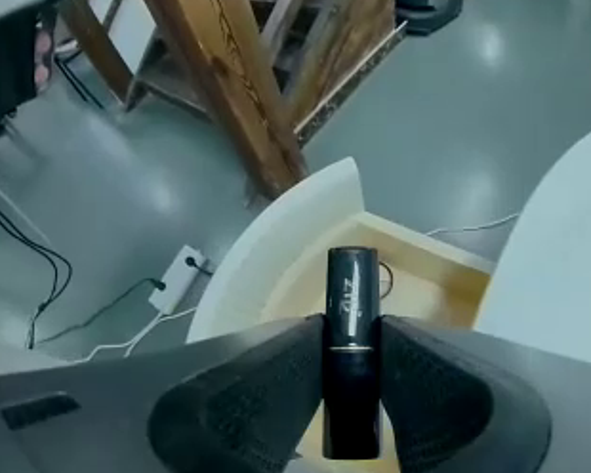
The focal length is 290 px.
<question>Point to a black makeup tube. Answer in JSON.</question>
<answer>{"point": [349, 346]}</answer>
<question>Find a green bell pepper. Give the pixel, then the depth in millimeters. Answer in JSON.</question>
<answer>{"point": null, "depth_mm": null}</answer>
